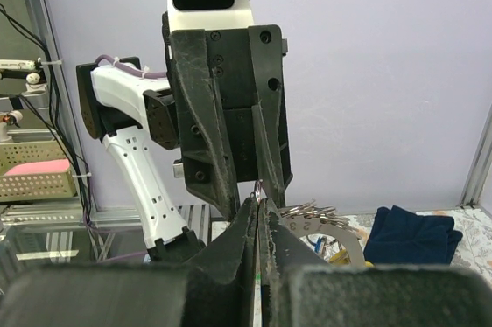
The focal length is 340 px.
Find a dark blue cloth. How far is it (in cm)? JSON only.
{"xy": [404, 237], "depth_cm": 74.4}
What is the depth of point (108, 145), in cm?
54.2
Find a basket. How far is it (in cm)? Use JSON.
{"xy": [2, 157], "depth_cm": 105.8}
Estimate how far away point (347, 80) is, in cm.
78.7
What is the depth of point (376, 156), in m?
0.883
